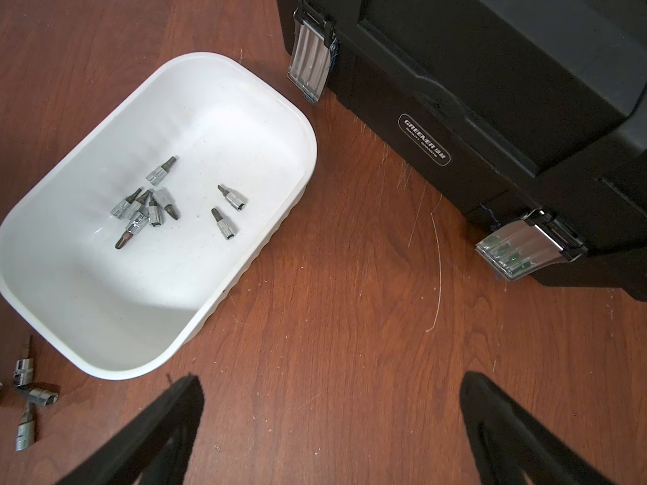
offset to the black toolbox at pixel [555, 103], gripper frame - 12.2 centimeters to the right / 8.1 centimeters up / 10.6 centimeters forward
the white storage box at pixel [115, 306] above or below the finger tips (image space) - Above
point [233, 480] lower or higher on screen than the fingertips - Lower
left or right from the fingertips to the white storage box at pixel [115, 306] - Left
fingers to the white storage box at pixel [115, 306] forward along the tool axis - 13.6 centimeters
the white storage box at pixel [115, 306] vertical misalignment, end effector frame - 8.0 centimeters down
